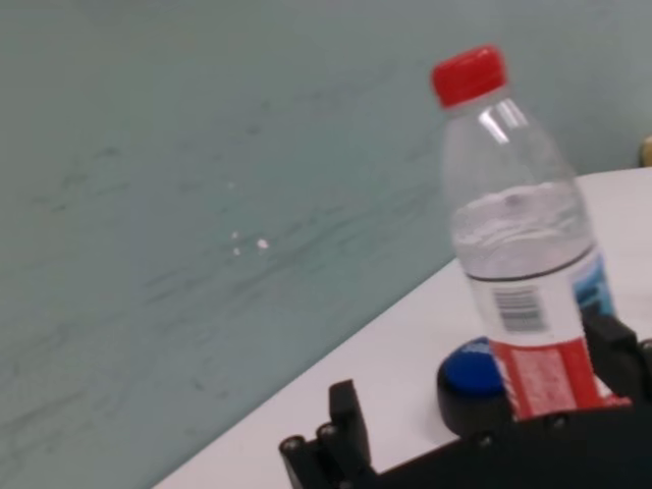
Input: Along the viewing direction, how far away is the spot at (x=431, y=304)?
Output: approximately 0.602 m
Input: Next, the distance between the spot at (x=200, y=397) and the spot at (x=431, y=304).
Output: approximately 0.239 m
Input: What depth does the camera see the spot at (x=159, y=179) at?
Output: approximately 0.476 m
